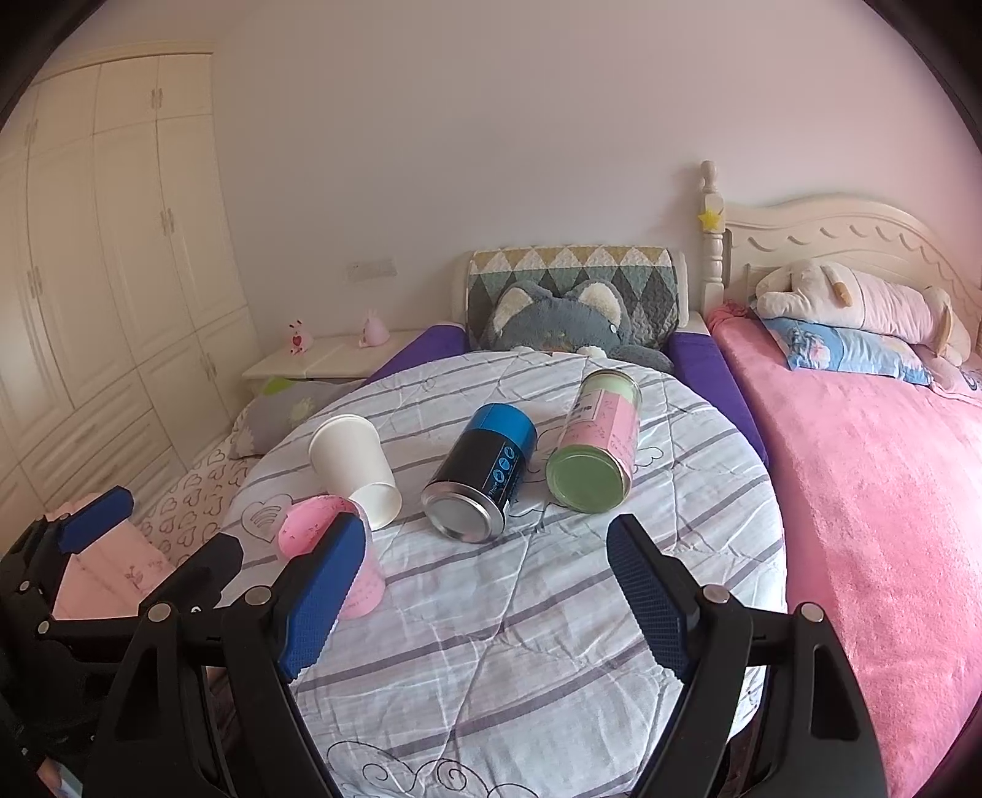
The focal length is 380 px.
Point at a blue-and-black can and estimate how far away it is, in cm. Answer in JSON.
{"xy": [468, 494], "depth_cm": 25.7}
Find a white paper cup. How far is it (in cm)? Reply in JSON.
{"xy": [345, 453], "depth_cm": 30.9}
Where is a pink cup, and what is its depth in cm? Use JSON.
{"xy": [308, 519], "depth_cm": 24.3}
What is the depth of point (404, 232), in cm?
135.0
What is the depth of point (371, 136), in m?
1.150
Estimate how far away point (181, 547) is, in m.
0.866
